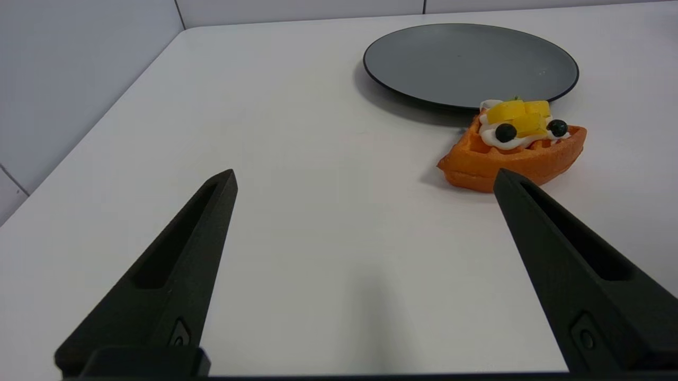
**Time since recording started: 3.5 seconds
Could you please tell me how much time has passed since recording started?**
3.5 seconds have passed since recording started.

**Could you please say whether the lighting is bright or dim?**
Fairly bright and even.

**Report the depth value at the spot at pixel column 292, row 70.**
460 mm.

**Estimate the distance between the camera and the spot at column 512, row 154.**
247 mm.

**What distance is there between the spot at pixel column 292, row 70 and the round dark grey plate at column 471, row 61?**
234 mm.

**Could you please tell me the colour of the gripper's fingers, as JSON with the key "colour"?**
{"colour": "black"}

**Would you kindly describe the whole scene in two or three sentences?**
A round dark grey plate rests on a white table, with light-coloured panels behind it. In front of the plate is an orange-brown, waffle-like item topped with yellow pieces, dark round pieces and something white and creamy. Two gripper fingers reach in from the lower left and right.

**What's the range from the camera to the spot at pixel column 109, row 152?**
339 mm.

